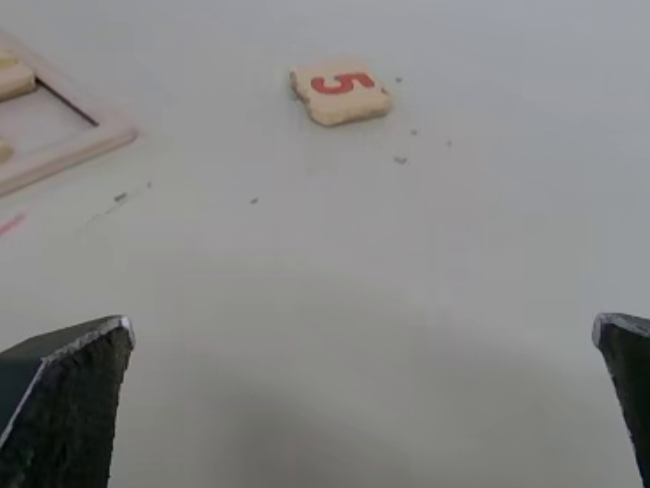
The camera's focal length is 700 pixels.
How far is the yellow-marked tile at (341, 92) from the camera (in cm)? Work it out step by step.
Physical span ≈ 2.8 cm
Endpoints: (300, 99), (382, 86)
Span in the image = √((382 − 300)² + (99 − 86)²) = 83 px
Depth = focal length × physical span ÷ span in the image = 700 × 2.8 ÷ 83 = 23.6 cm
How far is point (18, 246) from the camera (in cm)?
18.3
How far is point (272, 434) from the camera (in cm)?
13.8
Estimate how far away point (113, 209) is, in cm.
19.5
